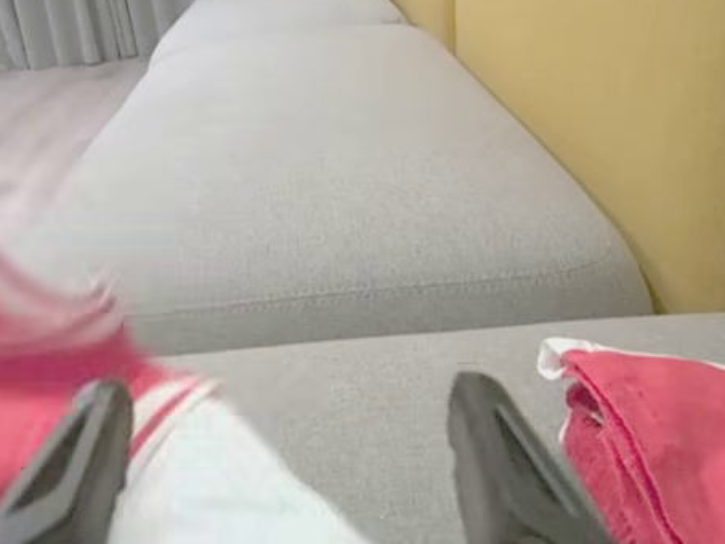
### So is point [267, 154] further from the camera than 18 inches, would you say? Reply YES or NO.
YES

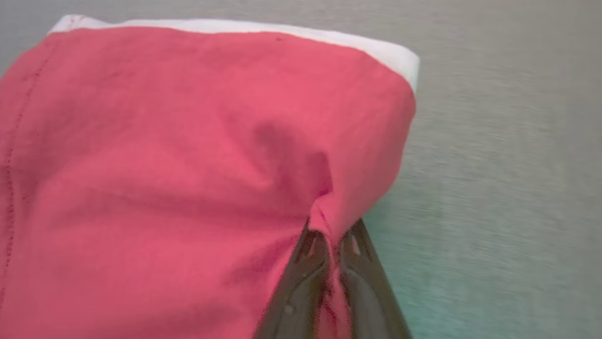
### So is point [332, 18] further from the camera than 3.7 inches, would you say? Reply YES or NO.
YES

